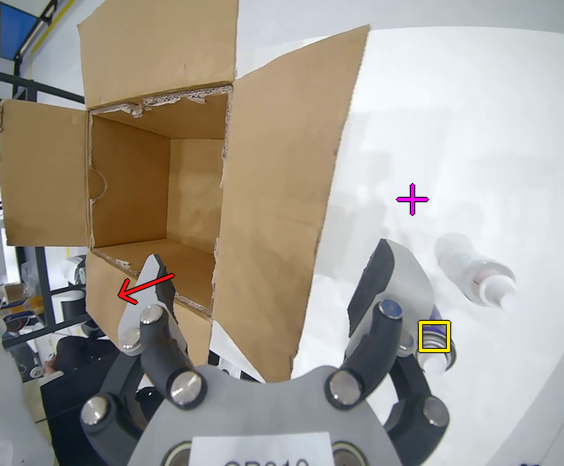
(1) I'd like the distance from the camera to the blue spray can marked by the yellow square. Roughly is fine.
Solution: 199 mm.
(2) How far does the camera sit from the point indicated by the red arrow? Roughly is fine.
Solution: 308 mm.
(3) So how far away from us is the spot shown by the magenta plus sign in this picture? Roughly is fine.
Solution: 260 mm.
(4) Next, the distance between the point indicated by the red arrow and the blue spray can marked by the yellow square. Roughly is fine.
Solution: 397 mm.
